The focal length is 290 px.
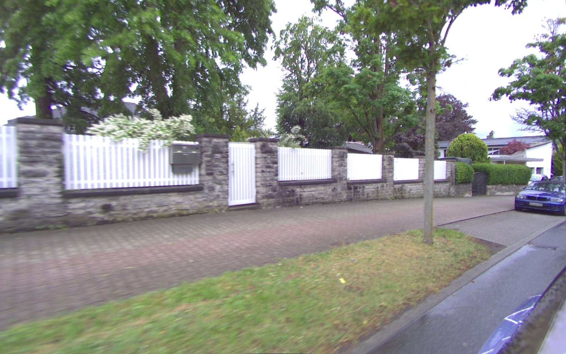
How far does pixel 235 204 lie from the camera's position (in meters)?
8.52

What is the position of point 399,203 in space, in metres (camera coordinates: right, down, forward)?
(4.88, 1.16, 11.91)

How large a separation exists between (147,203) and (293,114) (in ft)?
94.4

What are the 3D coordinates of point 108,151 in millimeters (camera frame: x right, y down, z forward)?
(-3606, -445, 6199)

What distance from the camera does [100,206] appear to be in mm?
5922

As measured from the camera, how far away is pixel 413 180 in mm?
14444

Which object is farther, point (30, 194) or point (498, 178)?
point (498, 178)

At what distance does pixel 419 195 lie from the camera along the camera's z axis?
14.9 m

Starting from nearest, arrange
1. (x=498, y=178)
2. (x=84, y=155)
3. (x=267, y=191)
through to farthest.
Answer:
1. (x=84, y=155)
2. (x=267, y=191)
3. (x=498, y=178)

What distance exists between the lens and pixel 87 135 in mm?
5952

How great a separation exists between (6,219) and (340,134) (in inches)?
1120

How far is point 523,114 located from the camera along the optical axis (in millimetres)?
15731

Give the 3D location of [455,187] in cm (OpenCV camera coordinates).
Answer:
(1058, 81, 1757)

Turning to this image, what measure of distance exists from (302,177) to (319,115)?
2131 centimetres

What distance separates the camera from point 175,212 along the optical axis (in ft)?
22.8

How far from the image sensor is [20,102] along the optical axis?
54.5ft

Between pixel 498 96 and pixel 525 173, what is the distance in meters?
11.0

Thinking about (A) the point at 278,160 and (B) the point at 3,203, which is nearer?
(B) the point at 3,203

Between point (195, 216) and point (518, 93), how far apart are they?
1968cm

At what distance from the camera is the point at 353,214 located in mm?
8640

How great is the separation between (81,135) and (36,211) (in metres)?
1.58

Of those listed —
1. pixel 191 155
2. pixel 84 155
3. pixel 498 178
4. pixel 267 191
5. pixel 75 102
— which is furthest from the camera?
pixel 498 178

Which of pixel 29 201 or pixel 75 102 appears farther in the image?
pixel 75 102
